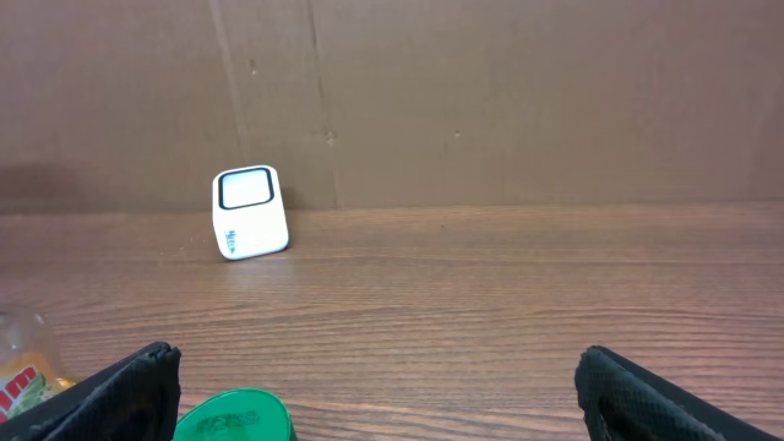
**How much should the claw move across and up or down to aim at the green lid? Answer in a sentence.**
Adjust 7.7 centimetres to the left and 10.9 centimetres down.

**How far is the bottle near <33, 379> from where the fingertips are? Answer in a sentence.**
The bottle near <33, 379> is 24.9 centimetres away.

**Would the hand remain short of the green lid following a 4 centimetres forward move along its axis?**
Yes

